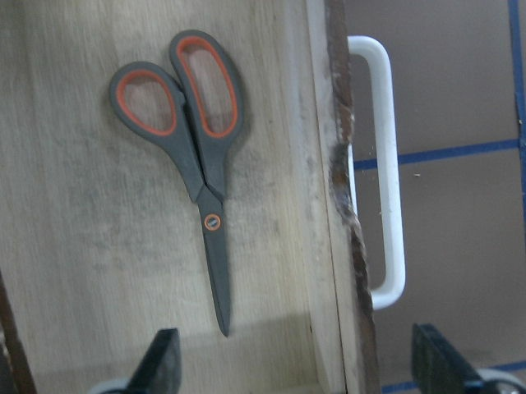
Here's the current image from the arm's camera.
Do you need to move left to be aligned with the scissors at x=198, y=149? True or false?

true

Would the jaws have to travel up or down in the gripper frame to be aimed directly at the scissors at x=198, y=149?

Move the gripper up.

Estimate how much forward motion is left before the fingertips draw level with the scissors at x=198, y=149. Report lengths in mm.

It's 92 mm.

